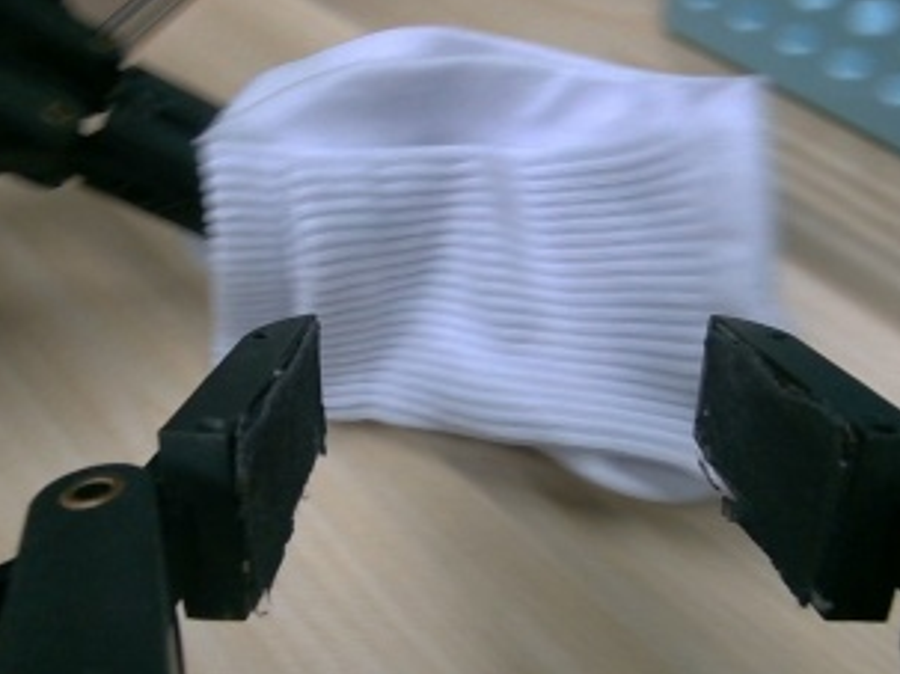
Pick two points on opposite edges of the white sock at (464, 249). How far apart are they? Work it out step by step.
True size: about 14.2 cm
Endpoints: (207, 207), (776, 301)
Size in the image = sqrt((776 - 207)^2 + (301 - 207)^2) = 577 px
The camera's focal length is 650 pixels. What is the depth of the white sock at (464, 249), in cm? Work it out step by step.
Depth = focal length * true size / size in the image = 650 * 14.2 / 577 = 16.0 cm
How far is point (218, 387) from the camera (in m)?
0.08
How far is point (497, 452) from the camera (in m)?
0.17
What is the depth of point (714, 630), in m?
0.15
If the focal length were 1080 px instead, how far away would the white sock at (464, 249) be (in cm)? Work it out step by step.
Depth = focal length * true size / size in the image = 1080 * 14.2 / 577 = 26.6 cm
